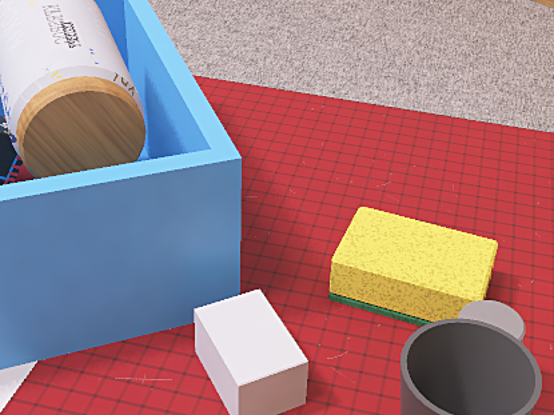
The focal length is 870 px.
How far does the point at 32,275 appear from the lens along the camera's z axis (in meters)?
0.491

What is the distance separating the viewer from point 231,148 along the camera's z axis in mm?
502

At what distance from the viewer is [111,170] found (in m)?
0.481

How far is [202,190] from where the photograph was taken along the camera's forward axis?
19.62 inches

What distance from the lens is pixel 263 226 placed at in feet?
2.098

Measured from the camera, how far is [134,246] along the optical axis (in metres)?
0.505

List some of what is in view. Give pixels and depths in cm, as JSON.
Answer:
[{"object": "cup", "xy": [467, 387], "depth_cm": 46.1}, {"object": "jar", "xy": [63, 82], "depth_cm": 48.9}, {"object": "sponge", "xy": [409, 268], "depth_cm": 55.1}]

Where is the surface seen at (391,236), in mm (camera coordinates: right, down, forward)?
(76, 19, 576)

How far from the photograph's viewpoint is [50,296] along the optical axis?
19.87 inches

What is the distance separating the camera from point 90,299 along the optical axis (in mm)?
516
